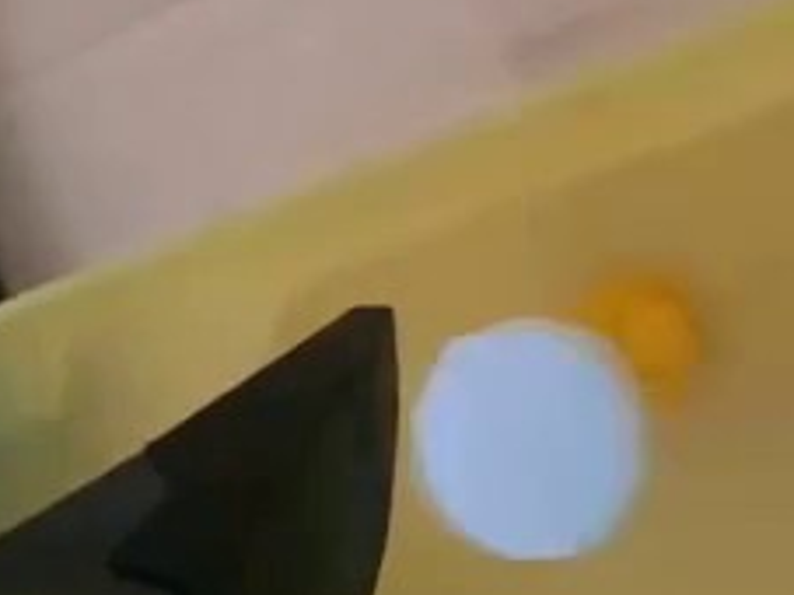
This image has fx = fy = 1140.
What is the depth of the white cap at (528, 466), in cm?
12.9
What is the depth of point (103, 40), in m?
0.21
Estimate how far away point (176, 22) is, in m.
0.21
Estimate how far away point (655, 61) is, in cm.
18.4
